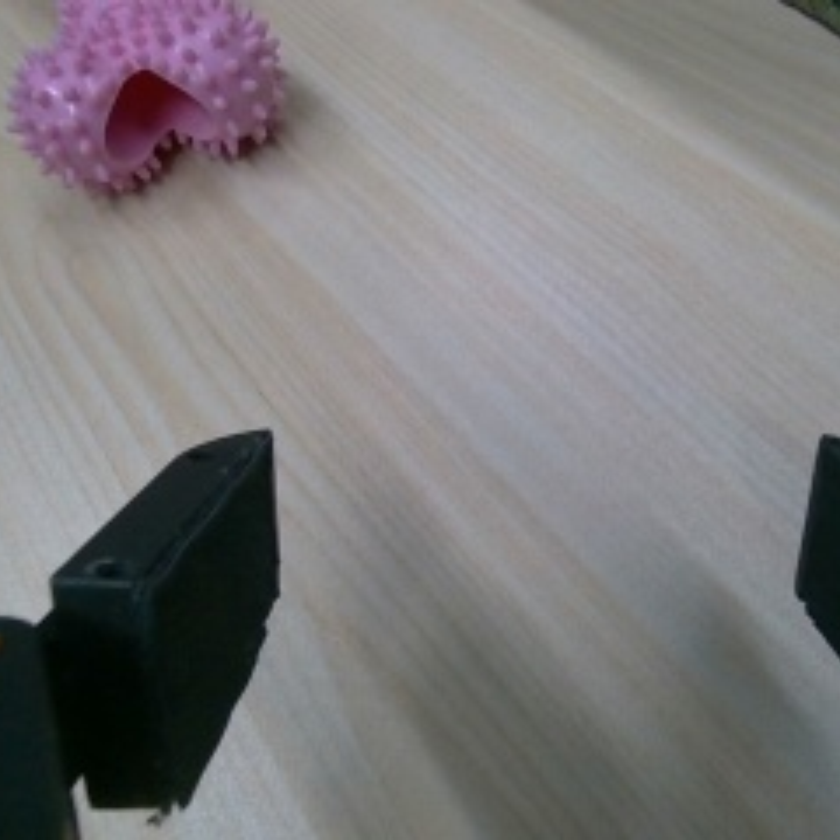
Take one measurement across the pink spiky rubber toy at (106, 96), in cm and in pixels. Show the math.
Physical span ≈ 5.5 cm
Endpoints: (12, 96), (281, 96)
Apparent span = 281 - 12 = 269 px
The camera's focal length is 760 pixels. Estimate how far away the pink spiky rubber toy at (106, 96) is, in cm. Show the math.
Depth = focal length * physical span / apparent span = 760 * 5.5 / 269 = 15.5 cm
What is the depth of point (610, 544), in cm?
12.8
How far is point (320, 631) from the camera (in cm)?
12.8
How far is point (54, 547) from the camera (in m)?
0.139
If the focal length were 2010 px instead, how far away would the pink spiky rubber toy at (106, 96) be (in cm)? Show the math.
Depth = focal length * physical span / apparent span = 2010 * 5.5 / 269 = 41.1 cm
